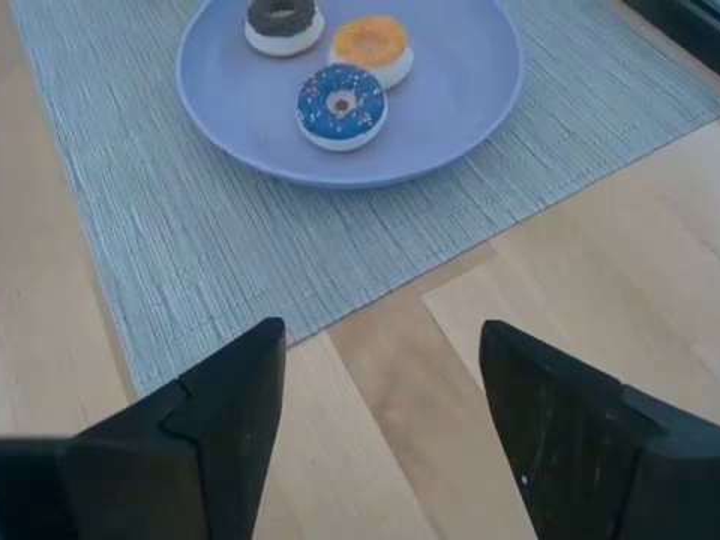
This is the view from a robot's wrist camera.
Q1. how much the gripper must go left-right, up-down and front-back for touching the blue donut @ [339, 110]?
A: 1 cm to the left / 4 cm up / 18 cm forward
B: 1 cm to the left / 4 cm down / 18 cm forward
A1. A

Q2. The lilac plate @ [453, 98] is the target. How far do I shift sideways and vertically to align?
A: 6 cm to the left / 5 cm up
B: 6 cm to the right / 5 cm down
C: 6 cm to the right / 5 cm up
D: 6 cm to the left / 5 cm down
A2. C

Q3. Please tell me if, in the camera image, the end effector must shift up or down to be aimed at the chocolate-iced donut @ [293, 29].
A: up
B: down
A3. A

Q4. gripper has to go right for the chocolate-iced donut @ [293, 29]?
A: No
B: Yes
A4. A

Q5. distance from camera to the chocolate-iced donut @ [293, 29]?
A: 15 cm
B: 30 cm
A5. B

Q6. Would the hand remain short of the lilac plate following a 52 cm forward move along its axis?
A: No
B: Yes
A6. A

